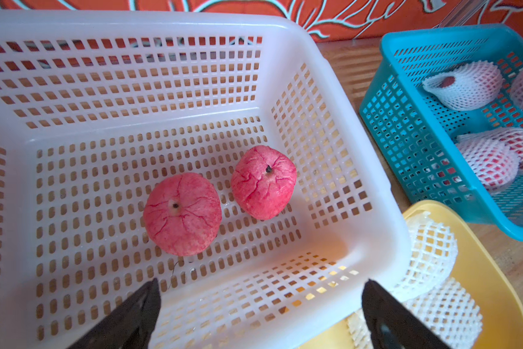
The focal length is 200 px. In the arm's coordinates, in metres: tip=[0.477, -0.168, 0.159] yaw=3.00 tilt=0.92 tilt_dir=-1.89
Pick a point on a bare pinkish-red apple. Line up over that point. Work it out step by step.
Bare pinkish-red apple: at (182, 213)
Where the gripper would land: (234, 283)
Offset right in the picture ≈ -0.050 m
Offset up in the picture ≈ 0.048 m
Picture right, in the arm's axes = (cos(yaw), sin(yaw)) = (cos(3.00), sin(3.00)) = (-0.990, 0.141)
Picture up, in the arm's axes = (-sin(yaw), cos(yaw)) = (-0.141, -0.990)
Move = offset right × picture right + offset up × picture up = -0.050 × (-0.990, 0.141) + 0.048 × (-0.141, -0.990) = (0.043, -0.055) m
Goal = tip + move = (0.477, -0.168) + (0.043, -0.055) = (0.520, -0.223) m
Distance to move = √(0.043² + (-0.055)²) = 0.070 m
Lined up already (within 0.02 m)? 0.070 ≥ 0.02, so no
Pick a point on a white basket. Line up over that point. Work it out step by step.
White basket: at (81, 130)
Where the gripper would land: (234, 283)
Offset right in the picture ≈ -0.179 m
Offset up in the picture ≈ 0.144 m
Picture right, in the arm's axes = (cos(yaw), sin(yaw)) = (cos(3.00), sin(3.00)) = (-0.990, 0.141)
Picture up, in the arm's axes = (-sin(yaw), cos(yaw)) = (-0.141, -0.990)
Move = offset right × picture right + offset up × picture up = -0.179 × (-0.990, 0.141) + 0.144 × (-0.141, -0.990) = (0.157, -0.168) m
Goal = tip + move = (0.477, -0.168) + (0.157, -0.168) = (0.634, -0.336) m
Distance to move = √(0.157² + (-0.168)²) = 0.230 m
Lined up already (within 0.02 m)? 0.230 ≥ 0.02, so no
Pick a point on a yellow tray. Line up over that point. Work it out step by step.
Yellow tray: at (503, 344)
Where the gripper would land: (234, 283)
Offset right in the picture ≈ 0.277 m
Offset up in the picture ≈ -0.056 m
Picture right, in the arm's axes = (cos(yaw), sin(yaw)) = (cos(3.00), sin(3.00)) = (-0.990, 0.141)
Picture up, in the arm's axes = (-sin(yaw), cos(yaw)) = (-0.141, -0.990)
Move = offset right × picture right + offset up × picture up = 0.277 × (-0.990, 0.141) + (-0.056) × (-0.141, -0.990) = (-0.266, 0.094) m
Goal = tip + move = (0.477, -0.168) + (-0.266, 0.094) = (0.211, -0.074) m
Distance to move = √((-0.266)² + 0.094²) = 0.282 m
Lined up already (within 0.02 m)? 0.282 ≥ 0.02, so no
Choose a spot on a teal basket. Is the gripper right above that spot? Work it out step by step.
Teal basket: at (414, 127)
Where the gripper would land: (234, 283)
Offset right in the picture ≈ 0.216 m
Offset up in the picture ≈ 0.167 m
Picture right, in the arm's axes = (cos(yaw), sin(yaw)) = (cos(3.00), sin(3.00)) = (-0.990, 0.141)
Picture up, in the arm's axes = (-sin(yaw), cos(yaw)) = (-0.141, -0.990)
Move = offset right × picture right + offset up × picture up = 0.216 × (-0.990, 0.141) + 0.167 × (-0.141, -0.990) = (-0.237, -0.135) m
Goal = tip + move = (0.477, -0.168) + (-0.237, -0.135) = (0.240, -0.303) m
Distance to move = √((-0.237)² + (-0.135)²) = 0.273 m
Lined up (within 0.02 m)? 0.273 ≥ 0.02, so no
